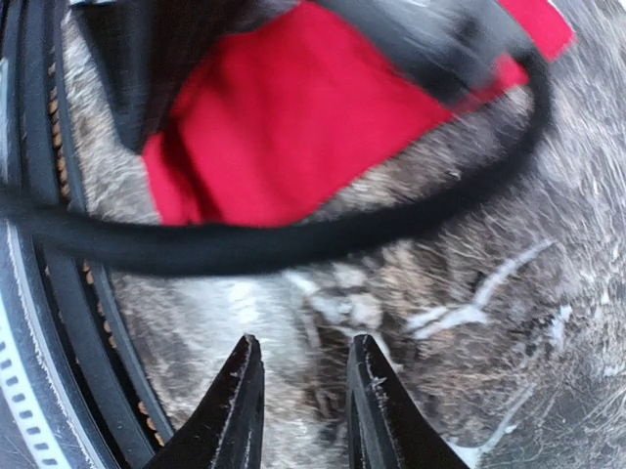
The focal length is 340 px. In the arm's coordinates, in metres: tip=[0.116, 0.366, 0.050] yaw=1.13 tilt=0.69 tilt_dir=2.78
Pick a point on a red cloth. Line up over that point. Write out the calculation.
Red cloth: pixel (294, 106)
Where the gripper would land: (316, 325)
Gap right in the image ≈ -0.007 m
Gap up in the image ≈ 0.080 m
Image right, in the arm's axes = (cos(yaw), sin(yaw)) = (cos(1.13), sin(1.13)) = (0.427, 0.904)
Image up, in the arm's axes = (-sin(yaw), cos(yaw)) = (-0.904, 0.427)
Move = gap right · image right + gap up · image up = -0.007 · (0.427, 0.904) + 0.080 · (-0.904, 0.427) = (-0.075, 0.028) m
Target = tip + move = (0.116, 0.366) + (-0.075, 0.028) = (0.041, 0.394) m
Distance to move = √((-0.075)² + 0.028²) = 0.080 m
Lined up to begin with (within 0.02 m)? 0.080 ≥ 0.02, so no
